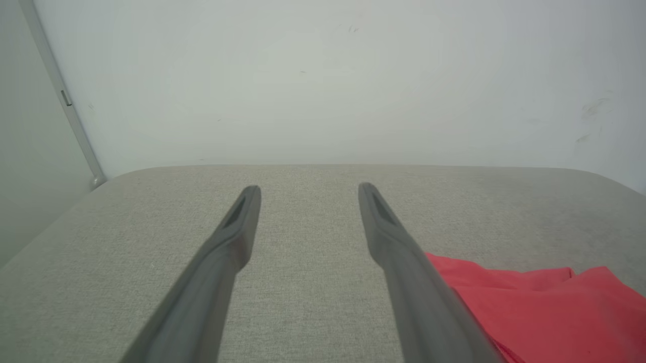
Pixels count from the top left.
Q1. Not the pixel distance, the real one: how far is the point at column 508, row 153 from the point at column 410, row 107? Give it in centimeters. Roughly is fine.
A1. Looks like 36 centimeters.

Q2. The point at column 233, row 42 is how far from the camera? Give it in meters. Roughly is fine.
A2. The camera is 0.54 meters from the point at column 233, row 42.

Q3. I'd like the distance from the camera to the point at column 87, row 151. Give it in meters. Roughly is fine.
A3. Estimated at 0.63 meters.

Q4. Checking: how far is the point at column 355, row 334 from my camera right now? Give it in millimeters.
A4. Approximately 217 millimeters.

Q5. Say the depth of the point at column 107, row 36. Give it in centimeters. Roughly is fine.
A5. Looks like 51 centimeters.

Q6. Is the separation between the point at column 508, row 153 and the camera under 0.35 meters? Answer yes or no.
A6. no

